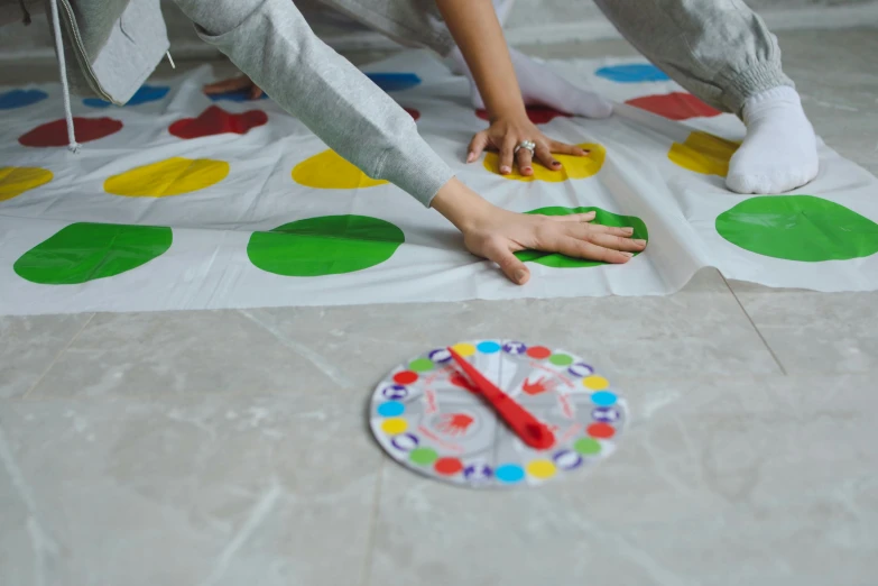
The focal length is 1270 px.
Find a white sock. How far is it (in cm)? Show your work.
Position in the image: (543, 88)
Edges: (452, 60), (611, 109)
Apparent span = sqrt((611 - 452)^2 + (109 - 60)^2) = 166 px
Physical span ≈ 27.0 cm
Distance from the camera = focal length * physical span / apparent span = 1270 * 27.0 / 166 = 206.6 cm
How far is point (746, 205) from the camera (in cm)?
165.6
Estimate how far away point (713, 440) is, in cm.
124.2
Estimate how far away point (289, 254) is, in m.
1.589
